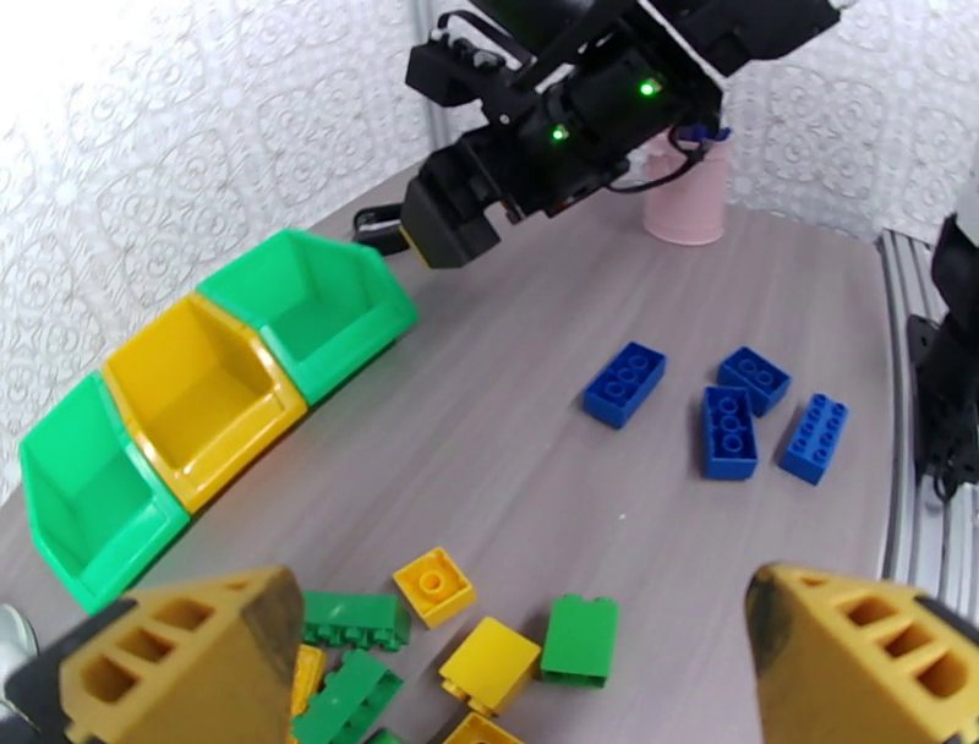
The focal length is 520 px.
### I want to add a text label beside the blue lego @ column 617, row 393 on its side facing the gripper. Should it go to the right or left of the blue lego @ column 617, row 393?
left

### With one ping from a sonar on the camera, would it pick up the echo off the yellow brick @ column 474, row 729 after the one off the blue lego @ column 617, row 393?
no

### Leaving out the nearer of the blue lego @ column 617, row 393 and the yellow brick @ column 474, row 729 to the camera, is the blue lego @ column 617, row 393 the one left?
yes

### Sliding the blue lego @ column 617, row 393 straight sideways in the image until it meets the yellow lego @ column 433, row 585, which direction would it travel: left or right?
left

